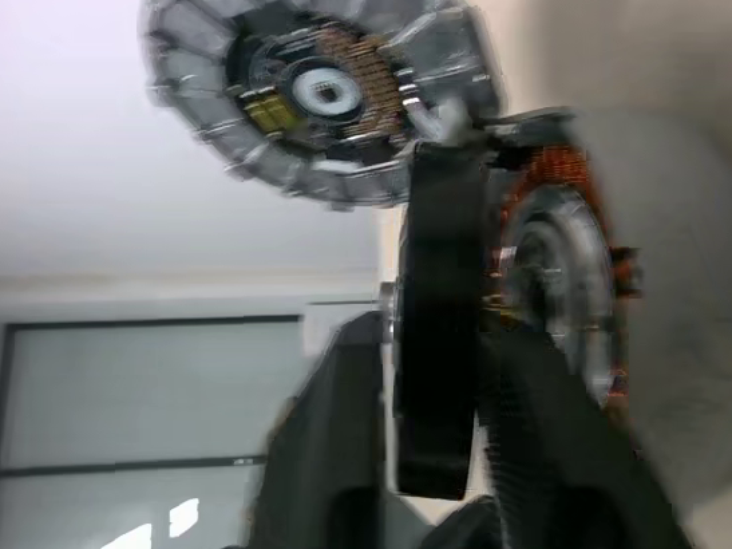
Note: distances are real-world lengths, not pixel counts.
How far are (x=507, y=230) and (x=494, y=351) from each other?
66 mm

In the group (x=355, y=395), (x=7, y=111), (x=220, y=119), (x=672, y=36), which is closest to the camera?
(x=355, y=395)

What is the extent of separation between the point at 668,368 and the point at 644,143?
0.136ft

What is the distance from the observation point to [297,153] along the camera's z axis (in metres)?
0.158

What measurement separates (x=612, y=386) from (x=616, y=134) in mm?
47

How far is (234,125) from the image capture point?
148 millimetres

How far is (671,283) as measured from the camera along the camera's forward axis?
9.0cm

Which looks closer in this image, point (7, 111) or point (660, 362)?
point (660, 362)

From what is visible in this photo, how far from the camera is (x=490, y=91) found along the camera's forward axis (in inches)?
4.86

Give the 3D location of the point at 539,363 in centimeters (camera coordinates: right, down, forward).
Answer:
(2.5, 1.3, 7.6)

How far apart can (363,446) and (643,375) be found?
0.055 metres

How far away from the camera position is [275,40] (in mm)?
125

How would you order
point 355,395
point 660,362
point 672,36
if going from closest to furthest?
point 355,395 → point 660,362 → point 672,36

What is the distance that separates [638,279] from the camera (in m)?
0.091

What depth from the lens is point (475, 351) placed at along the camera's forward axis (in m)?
0.081

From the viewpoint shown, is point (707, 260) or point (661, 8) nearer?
point (707, 260)

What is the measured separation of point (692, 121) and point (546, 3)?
92 mm

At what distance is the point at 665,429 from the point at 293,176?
119 mm

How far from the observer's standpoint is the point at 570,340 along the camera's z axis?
0.109 m

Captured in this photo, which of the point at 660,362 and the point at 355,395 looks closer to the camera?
the point at 355,395

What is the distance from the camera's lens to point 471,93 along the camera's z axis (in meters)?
0.126

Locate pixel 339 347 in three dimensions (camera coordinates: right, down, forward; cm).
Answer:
(-0.4, 1.1, 8.1)

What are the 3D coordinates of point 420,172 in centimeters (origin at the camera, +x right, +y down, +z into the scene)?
(0.9, -1.7, 8.9)
